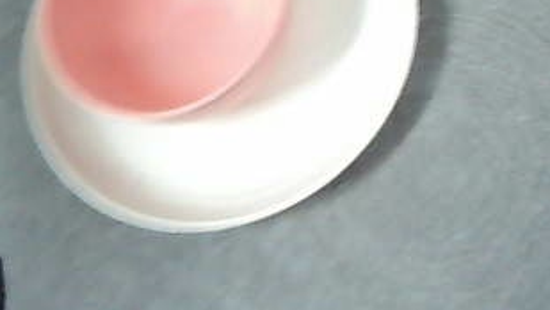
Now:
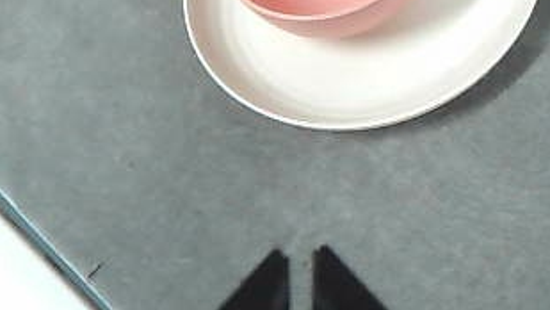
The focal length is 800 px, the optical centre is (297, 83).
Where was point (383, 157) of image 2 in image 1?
[278, 243]
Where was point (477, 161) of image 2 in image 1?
[378, 236]
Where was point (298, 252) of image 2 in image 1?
out of view
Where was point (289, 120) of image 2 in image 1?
[165, 221]
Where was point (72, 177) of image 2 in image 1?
out of view
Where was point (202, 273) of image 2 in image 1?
out of view
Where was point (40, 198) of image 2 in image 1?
out of view
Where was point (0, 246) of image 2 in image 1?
out of view
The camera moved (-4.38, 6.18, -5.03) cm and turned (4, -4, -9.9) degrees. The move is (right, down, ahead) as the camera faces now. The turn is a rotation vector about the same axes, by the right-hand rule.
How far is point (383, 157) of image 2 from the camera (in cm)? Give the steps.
Match in image 1: (278, 243)
Lens distortion: small
Corrected for the turn = (278, 243) rotated by (-4, 4, 9.9) degrees = (301, 301)
Shift in y = 301 − 157 = 144 px
Pixels from centre = 301 − 83 = 218 px
Depth = (focal length × move down − pixels from centre × move ahead) ÷ shift = (800 × 6.18 − 218 × (-5.03)) ÷ 144 = (4944 − (-1096.54)) ÷ 144 = 6040.54 ÷ 144 = 41.9 cm
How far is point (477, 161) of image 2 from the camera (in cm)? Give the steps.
Match in image 1: (378, 236)
Lens distortion: small
Corrected for the turn = (378, 236) rotated by (-4, 4, 9.9) degrees = (403, 313)
Shift in y = 313 − 161 = 152 px
Pixels from centre = 313 − 83 = 230 px
Depth = (focal length × move down − pixels from centre × move ahead) ÷ shift = (800 × 6.18 − 230 × (-5.03)) ÷ 152 = (4944 − (-1156.9)) ÷ 152 = 6100.9 ÷ 152 = 40.1 cm
